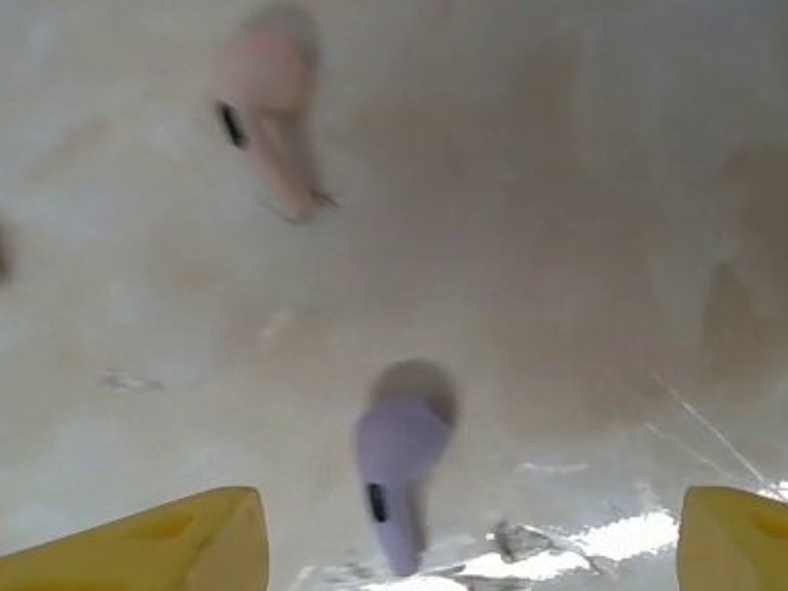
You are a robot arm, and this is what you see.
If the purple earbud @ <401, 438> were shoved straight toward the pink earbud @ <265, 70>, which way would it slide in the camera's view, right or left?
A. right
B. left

B

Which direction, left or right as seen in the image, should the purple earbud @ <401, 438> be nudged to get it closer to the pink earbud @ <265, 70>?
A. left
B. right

A

